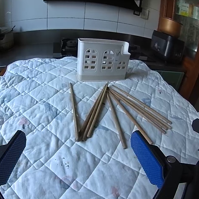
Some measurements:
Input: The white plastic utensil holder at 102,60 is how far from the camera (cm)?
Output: about 43.3cm
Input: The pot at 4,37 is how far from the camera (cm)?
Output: about 67.7cm
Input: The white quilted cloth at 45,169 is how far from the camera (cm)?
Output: about 18.9cm
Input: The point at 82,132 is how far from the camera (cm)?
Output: about 27.2cm
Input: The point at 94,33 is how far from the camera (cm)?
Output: about 108.4cm
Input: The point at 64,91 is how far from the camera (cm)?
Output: about 39.2cm
